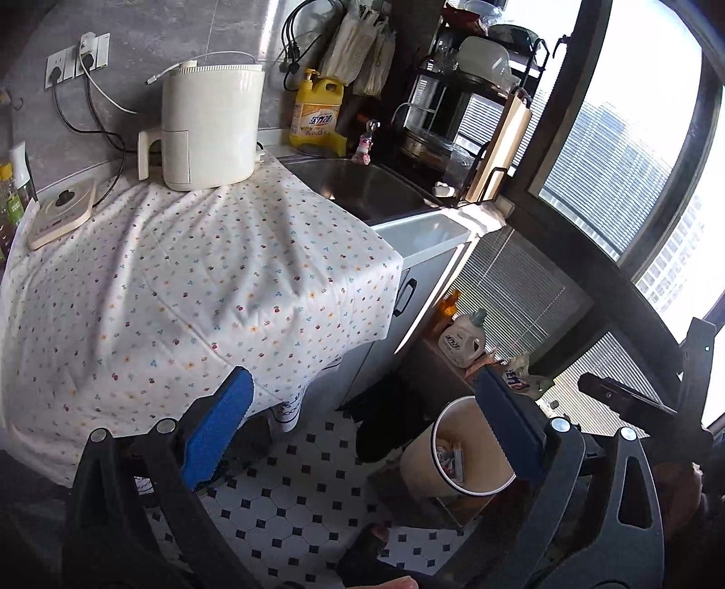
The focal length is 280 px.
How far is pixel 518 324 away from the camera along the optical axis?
0.88 metres

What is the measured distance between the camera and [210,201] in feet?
1.45

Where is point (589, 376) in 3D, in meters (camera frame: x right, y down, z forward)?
(0.201, 0.076, 0.175)

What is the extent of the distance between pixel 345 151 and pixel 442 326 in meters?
0.71

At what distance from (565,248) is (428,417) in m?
0.96

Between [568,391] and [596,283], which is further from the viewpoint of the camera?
[568,391]

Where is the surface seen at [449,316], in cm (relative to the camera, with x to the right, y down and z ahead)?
(32.5, 9.7, 99.6)

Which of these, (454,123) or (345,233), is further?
(454,123)

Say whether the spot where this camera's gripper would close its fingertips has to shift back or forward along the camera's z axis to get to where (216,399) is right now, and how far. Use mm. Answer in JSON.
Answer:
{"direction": "back", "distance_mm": 47}

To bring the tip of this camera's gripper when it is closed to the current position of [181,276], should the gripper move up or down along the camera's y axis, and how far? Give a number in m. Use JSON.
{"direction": "up", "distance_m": 0.053}

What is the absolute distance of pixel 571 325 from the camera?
0.72 metres

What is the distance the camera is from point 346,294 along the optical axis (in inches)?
15.46

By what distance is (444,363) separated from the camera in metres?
1.02

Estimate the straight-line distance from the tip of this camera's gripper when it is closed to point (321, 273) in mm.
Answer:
261

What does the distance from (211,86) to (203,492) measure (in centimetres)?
124.9

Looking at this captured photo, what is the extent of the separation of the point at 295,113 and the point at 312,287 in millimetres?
602

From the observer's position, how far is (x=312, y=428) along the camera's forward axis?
1068mm

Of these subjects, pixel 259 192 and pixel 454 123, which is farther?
pixel 454 123

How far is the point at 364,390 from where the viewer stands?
1.16m

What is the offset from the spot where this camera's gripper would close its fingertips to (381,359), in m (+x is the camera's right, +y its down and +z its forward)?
(0.069, 0.208, 0.817)

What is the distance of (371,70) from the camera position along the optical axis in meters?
0.65

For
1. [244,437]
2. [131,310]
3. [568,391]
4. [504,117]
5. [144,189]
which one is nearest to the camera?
[131,310]

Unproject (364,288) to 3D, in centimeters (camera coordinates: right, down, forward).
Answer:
(0.4, -0.2, 41.9)

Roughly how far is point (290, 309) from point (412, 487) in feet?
1.99

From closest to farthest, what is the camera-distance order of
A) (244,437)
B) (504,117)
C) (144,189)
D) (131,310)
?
(131,310)
(144,189)
(504,117)
(244,437)

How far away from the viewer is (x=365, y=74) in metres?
0.66

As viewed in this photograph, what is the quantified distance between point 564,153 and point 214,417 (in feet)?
2.98
